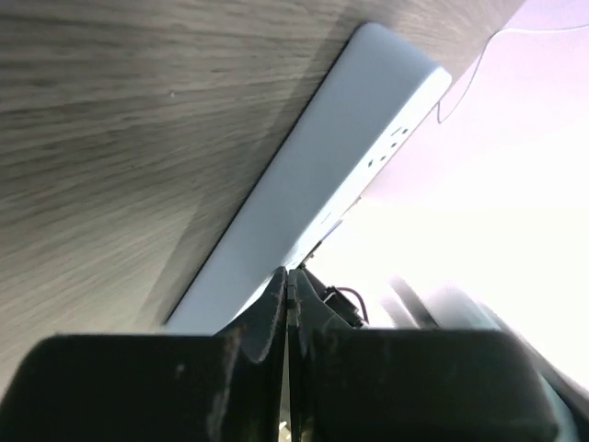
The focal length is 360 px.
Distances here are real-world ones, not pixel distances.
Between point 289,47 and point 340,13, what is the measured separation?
0.02 metres

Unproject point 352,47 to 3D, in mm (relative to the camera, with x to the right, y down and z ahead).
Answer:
(17, -53, 108)

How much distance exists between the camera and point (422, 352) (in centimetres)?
3.3

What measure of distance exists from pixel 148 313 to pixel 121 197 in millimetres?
93

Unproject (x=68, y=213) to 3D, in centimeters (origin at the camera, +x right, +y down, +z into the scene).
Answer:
(-4.1, -0.2, 6.4)

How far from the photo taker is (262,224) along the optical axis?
138 mm

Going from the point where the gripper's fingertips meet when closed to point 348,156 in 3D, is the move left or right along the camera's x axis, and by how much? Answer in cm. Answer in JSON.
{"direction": "right", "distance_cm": 2.1}

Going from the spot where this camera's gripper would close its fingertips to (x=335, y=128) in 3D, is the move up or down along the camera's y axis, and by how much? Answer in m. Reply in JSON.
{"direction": "up", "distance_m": 0.049}

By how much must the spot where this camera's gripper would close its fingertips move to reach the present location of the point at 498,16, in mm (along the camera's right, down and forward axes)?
(229, -248, 247)

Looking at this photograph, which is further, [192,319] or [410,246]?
[410,246]

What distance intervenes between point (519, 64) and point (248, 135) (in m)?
0.67

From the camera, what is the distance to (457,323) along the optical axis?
0.14m

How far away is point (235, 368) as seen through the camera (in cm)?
3.5

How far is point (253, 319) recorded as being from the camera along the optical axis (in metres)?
0.09

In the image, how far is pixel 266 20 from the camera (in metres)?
0.07

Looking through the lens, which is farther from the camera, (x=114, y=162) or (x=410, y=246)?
(x=410, y=246)

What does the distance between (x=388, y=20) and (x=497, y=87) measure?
61.5cm

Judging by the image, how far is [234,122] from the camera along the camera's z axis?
9.0cm

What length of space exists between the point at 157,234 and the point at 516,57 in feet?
2.29

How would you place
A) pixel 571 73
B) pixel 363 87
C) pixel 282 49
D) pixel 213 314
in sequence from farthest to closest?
pixel 571 73
pixel 213 314
pixel 363 87
pixel 282 49

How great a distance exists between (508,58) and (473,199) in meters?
0.26

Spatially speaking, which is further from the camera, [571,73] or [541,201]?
[541,201]

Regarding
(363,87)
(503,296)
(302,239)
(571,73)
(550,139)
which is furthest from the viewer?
(503,296)

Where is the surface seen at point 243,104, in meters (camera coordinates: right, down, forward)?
(-0.013, -0.029, 0.087)

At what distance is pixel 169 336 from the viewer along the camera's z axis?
34 mm

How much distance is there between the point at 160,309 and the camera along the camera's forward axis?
163 millimetres

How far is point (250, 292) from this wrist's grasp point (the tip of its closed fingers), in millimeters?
19
